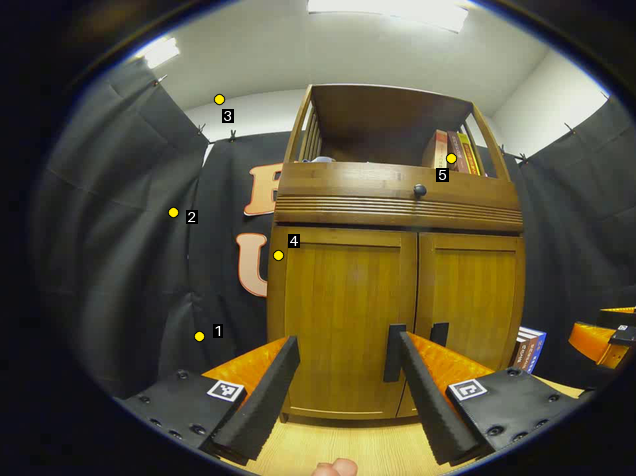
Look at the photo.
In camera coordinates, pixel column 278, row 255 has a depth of 16.7 inches.
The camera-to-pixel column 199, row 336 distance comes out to 32.7 inches.
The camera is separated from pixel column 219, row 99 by 68.4 inches.
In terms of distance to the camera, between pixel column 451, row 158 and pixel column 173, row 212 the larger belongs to pixel column 173, row 212.
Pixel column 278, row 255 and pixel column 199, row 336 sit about 32.8 inches from each other.
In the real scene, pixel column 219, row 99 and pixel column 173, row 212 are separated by 76.9 inches, point to point.
